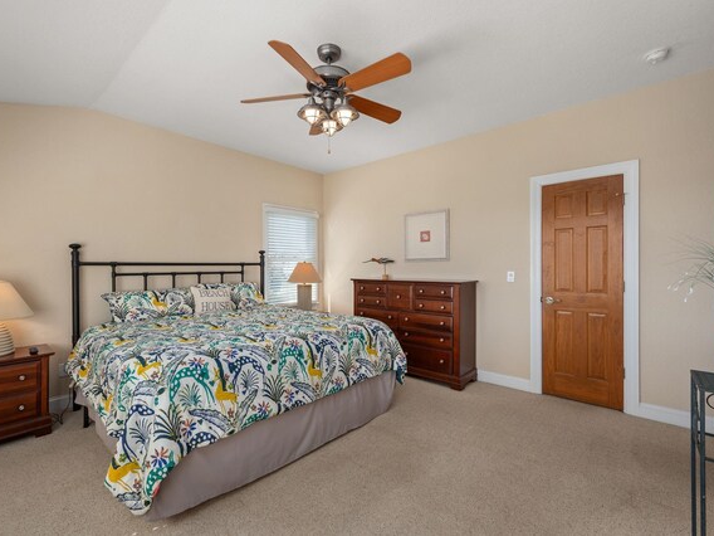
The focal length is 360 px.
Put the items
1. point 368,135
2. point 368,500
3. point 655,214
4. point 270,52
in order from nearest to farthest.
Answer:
1. point 368,500
2. point 270,52
3. point 655,214
4. point 368,135

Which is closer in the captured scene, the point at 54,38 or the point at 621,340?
the point at 54,38

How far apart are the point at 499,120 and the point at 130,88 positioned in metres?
3.47

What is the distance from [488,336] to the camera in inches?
160

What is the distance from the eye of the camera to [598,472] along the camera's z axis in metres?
2.32

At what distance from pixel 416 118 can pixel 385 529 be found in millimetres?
3394

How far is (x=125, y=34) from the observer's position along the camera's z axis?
224cm

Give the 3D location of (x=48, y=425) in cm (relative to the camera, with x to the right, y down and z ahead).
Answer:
(-237, 121, 269)

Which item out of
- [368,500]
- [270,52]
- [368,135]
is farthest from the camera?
[368,135]

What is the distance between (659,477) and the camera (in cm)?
227

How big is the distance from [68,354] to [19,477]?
130 centimetres

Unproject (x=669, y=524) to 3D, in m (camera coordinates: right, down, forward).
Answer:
(1.58, 1.30, 1.88)

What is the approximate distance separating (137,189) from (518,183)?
3995 millimetres

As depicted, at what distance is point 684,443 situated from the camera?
2.67 metres

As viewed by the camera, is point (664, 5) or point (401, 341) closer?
point (664, 5)

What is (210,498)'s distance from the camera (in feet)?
6.55

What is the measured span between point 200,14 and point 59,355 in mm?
3091

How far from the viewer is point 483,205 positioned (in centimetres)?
409

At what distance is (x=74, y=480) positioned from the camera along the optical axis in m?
2.15

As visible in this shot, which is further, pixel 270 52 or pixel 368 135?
pixel 368 135

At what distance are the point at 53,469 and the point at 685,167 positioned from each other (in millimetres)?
5080

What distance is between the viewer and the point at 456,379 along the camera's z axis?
3.78 m

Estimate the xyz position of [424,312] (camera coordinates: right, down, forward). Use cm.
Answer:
(75, 50, 403)
